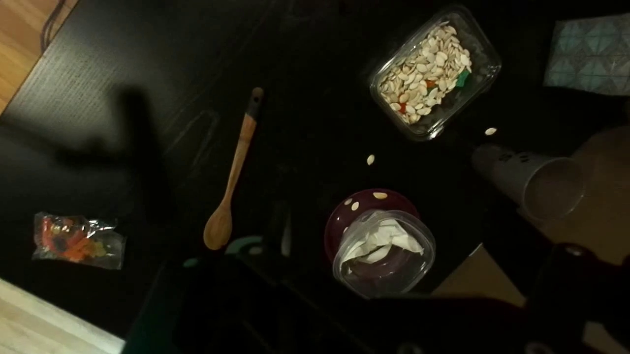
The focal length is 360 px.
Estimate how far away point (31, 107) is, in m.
0.551
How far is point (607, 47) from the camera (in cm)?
51.9
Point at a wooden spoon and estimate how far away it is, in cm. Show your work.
Pixel: (217, 230)
Edge pixels: (213, 249), (253, 90)
Size in pixels = √((253 − 213)² + (249 − 90)²) = 164 px
True size ≈ 29.5 cm
Depth = focal length × true size ÷ size in pixels = 360 × 29.5 ÷ 164 = 64.8 cm
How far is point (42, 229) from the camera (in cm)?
60.7
